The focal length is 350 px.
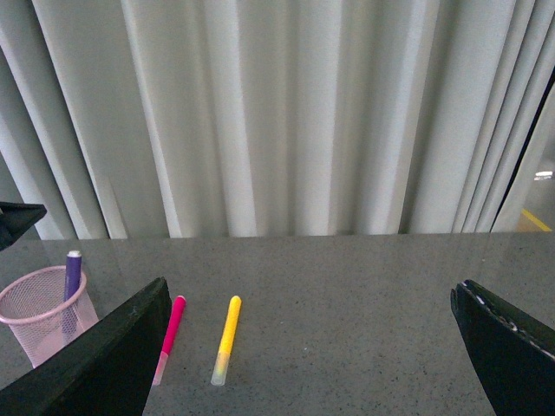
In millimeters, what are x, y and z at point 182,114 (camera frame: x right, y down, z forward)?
(-160, -163, 576)

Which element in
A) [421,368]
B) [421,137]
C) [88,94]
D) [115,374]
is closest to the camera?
[115,374]

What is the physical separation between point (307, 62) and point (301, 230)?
0.314m

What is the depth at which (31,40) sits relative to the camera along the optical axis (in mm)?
488

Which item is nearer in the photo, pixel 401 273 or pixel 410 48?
pixel 410 48

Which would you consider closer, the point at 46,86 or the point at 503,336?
the point at 503,336

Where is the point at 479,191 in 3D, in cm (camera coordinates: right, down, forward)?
(35.7, -3.7, 60.5)

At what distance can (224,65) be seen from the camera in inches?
20.73

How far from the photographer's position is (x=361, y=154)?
631 mm

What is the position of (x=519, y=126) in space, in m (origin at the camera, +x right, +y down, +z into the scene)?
(0.376, -0.133, 0.533)

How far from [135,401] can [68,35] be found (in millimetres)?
560

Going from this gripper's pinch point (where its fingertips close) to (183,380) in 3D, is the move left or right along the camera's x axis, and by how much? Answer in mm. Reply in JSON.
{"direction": "left", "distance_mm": 116}

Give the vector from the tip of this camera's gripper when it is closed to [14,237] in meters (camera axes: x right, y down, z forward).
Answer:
(-0.251, 0.000, 0.215)

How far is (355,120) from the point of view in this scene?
599mm

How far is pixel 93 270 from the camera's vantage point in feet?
1.917

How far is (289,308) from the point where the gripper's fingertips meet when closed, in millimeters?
408

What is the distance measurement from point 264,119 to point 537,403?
0.553m

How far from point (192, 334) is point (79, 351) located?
16.26 inches

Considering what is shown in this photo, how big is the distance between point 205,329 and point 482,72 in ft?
1.735

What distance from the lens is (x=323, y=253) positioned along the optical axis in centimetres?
61.2

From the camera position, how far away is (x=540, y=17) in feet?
1.485

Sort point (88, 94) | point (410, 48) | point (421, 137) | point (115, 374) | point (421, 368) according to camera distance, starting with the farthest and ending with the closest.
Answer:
1. point (421, 137)
2. point (88, 94)
3. point (410, 48)
4. point (421, 368)
5. point (115, 374)

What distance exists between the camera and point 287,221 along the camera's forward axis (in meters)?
0.717

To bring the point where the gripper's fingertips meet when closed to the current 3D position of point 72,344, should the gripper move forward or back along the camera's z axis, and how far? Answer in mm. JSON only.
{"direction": "back", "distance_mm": 28}

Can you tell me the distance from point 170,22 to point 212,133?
18.6 centimetres

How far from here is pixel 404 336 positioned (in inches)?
17.40

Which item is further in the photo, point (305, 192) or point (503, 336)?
point (305, 192)
